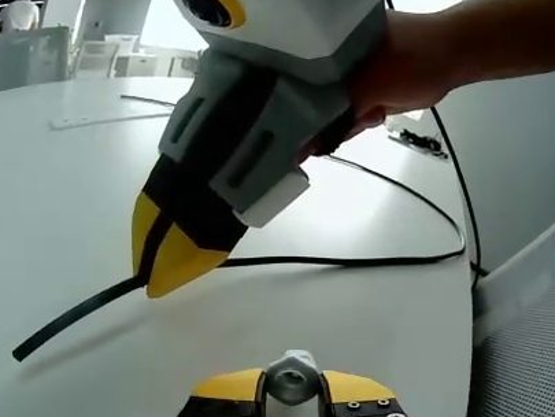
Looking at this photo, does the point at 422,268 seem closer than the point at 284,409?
No

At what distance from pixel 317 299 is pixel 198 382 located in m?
0.105

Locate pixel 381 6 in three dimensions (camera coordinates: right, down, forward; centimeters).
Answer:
(3.8, -7.9, 8.6)

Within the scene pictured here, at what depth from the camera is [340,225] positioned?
30.9cm

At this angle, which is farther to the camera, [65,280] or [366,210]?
[366,210]

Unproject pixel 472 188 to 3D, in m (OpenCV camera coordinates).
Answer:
(1.625, -0.213, 2.046)

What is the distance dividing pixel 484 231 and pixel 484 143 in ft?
2.505

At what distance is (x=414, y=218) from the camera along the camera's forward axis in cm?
40.1

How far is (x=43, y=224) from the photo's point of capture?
17.5 cm

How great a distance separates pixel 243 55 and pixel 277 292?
0.148 meters

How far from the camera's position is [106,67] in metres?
2.478

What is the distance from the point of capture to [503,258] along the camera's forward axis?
6.536 feet

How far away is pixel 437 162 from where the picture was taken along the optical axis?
1154 millimetres

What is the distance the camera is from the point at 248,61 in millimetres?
113

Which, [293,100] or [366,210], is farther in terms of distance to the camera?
[366,210]

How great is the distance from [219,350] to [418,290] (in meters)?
0.192

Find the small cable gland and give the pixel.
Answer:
(289,377)

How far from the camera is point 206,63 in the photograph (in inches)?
5.01
